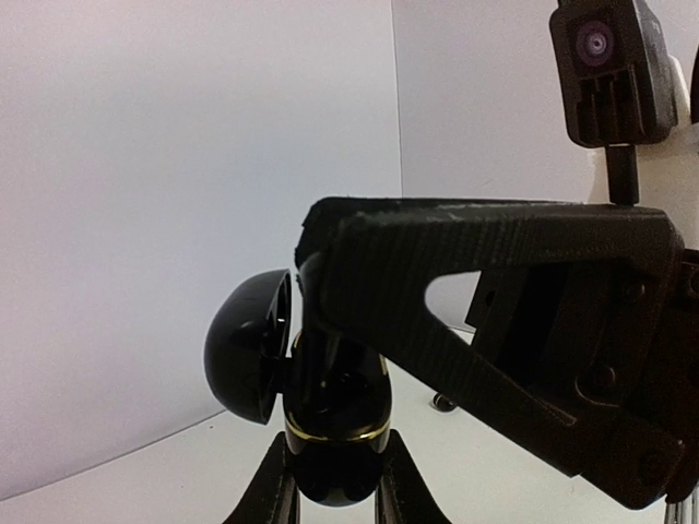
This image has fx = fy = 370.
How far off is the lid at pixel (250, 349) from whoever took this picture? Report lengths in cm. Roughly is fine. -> Looks like 7 cm.
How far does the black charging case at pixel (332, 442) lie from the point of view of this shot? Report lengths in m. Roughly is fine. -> I'd say 0.07 m.
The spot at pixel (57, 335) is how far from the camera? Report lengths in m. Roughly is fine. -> It's roughly 0.41 m from the lens.
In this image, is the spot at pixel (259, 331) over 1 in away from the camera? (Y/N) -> Y
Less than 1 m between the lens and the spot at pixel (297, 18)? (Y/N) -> Y
